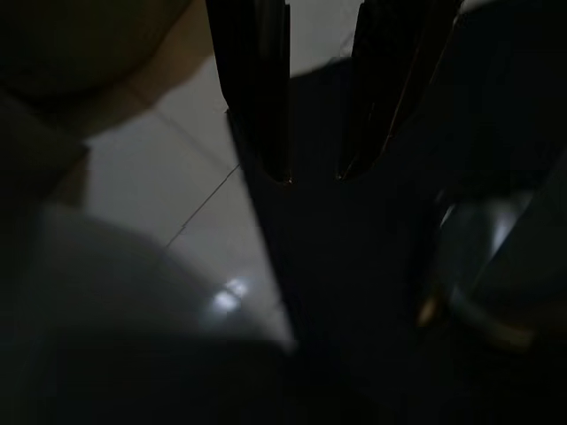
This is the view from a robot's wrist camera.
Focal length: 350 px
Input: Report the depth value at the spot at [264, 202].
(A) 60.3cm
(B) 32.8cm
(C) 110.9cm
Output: (A) 60.3cm
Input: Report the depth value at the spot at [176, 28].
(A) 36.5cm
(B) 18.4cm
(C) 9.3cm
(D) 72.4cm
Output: (D) 72.4cm
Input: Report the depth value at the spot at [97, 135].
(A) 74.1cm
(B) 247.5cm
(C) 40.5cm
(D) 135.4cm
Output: (A) 74.1cm
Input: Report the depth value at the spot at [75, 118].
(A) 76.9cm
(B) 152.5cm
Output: (A) 76.9cm
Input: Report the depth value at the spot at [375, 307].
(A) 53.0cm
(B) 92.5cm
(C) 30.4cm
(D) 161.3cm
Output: (A) 53.0cm
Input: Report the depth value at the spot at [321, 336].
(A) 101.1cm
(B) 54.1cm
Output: (B) 54.1cm
